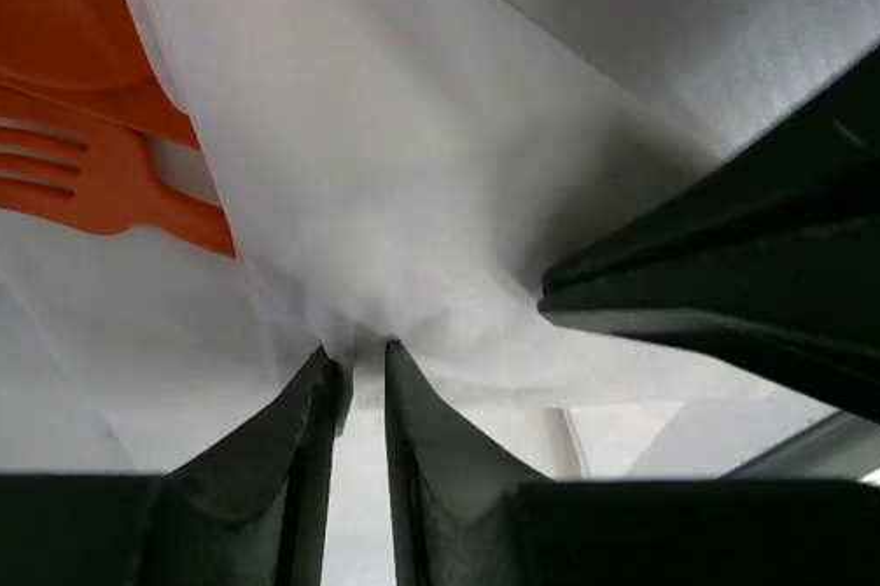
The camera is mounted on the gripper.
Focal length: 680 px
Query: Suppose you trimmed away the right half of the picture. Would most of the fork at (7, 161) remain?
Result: yes
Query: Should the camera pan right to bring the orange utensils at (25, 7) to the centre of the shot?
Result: no
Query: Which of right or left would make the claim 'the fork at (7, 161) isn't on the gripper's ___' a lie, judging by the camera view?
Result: left
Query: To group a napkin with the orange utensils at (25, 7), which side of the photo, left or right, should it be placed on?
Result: left
